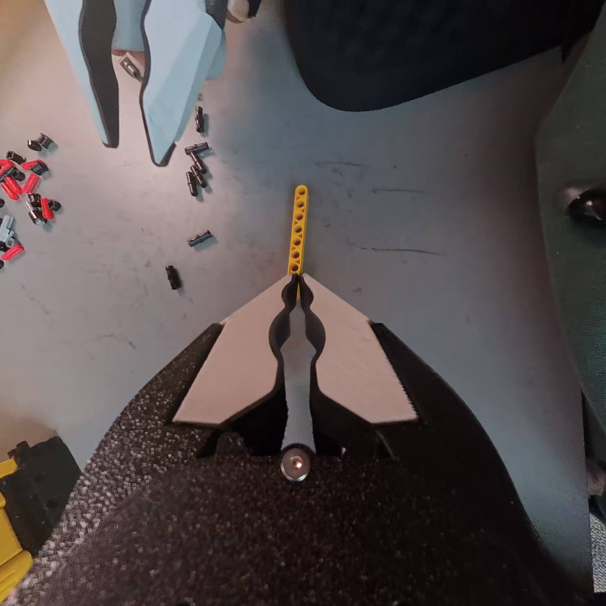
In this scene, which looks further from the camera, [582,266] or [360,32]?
[360,32]

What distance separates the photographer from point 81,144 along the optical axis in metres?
0.195

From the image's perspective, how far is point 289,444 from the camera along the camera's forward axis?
0.151 meters

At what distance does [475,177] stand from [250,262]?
5.72 inches

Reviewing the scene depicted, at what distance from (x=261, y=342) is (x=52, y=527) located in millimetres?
180

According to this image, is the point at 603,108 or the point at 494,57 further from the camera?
the point at 494,57

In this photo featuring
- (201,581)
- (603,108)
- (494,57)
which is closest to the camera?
(201,581)

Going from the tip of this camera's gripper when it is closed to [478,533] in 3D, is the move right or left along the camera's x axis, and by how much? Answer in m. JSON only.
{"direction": "right", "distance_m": 0.030}

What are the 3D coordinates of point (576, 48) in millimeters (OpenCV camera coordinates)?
(156, -145, 145)

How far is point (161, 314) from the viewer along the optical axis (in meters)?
0.173

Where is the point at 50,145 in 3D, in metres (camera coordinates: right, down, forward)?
(-0.198, -0.123, 0.199)

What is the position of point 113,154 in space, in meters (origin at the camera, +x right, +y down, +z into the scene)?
(-0.142, -0.111, 0.190)

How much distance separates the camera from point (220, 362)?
8.1 centimetres

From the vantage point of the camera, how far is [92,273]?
183mm

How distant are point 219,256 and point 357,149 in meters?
0.113

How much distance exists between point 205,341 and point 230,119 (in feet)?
0.554

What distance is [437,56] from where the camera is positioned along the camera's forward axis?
0.472ft

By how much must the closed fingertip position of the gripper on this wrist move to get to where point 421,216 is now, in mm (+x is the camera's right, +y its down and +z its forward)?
(71, -37, 0)

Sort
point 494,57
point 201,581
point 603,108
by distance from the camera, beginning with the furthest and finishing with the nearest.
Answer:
1. point 494,57
2. point 603,108
3. point 201,581

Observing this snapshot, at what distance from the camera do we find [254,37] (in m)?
0.181

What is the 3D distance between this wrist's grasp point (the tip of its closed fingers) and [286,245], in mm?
28

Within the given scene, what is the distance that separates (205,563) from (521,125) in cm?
23.1

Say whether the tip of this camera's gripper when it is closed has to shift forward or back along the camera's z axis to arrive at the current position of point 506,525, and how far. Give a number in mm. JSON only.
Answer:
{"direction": "back", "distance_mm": 106}

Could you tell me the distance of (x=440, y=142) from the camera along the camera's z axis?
0.509ft

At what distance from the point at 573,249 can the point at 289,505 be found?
144 millimetres

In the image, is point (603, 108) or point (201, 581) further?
point (603, 108)

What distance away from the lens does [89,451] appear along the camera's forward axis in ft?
0.559
